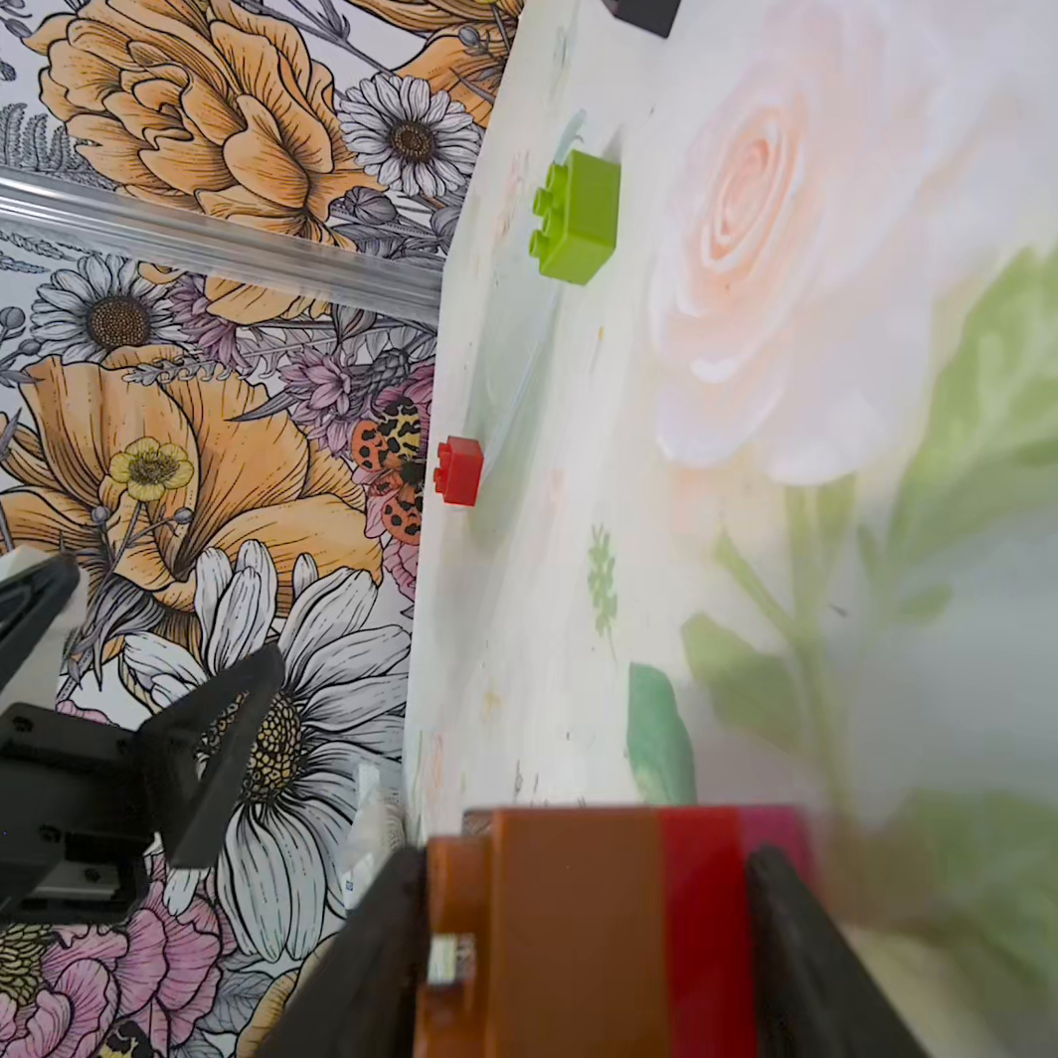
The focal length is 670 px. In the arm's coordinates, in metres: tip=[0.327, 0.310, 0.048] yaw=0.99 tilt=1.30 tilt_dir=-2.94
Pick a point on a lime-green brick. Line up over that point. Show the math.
Lime-green brick: pixel (574, 244)
Where the gripper would land: (835, 848)
Error right in the picture ≈ -0.095 m
Error up in the picture ≈ 0.166 m
Picture right, in the arm's axes = (cos(yaw), sin(yaw)) = (cos(0.99), sin(0.99)) = (0.549, 0.836)
Picture up, in the arm's axes = (-sin(yaw), cos(yaw)) = (-0.836, 0.549)
Move = error right × picture right + error up × picture up = -0.095 × (0.549, 0.836) + 0.166 × (-0.836, 0.549) = (-0.191, 0.012) m
Target = tip + move = (0.327, 0.310) + (-0.191, 0.012) = (0.136, 0.322) m
Distance to move = √((-0.191)² + 0.012²) = 0.191 m
Already lined up (within 0.02 m)? 0.191 ≥ 0.02, so no
